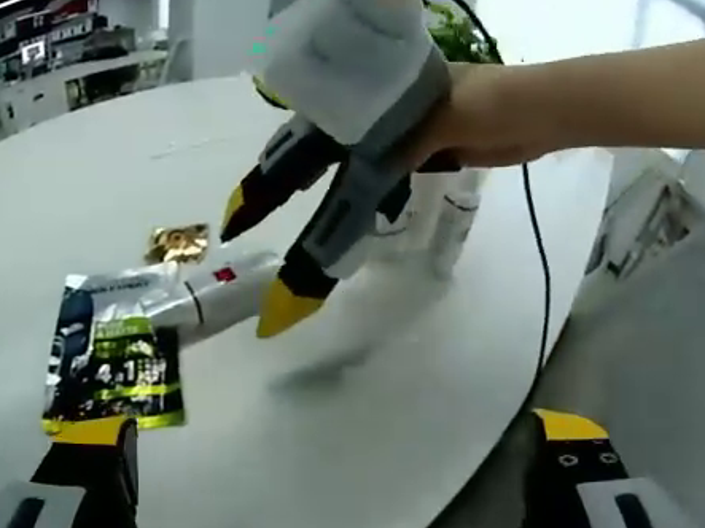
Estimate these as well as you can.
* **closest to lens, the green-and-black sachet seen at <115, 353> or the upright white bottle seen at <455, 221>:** green-and-black sachet
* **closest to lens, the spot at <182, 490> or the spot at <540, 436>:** spot at <540, 436>
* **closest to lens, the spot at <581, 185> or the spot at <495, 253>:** spot at <495, 253>
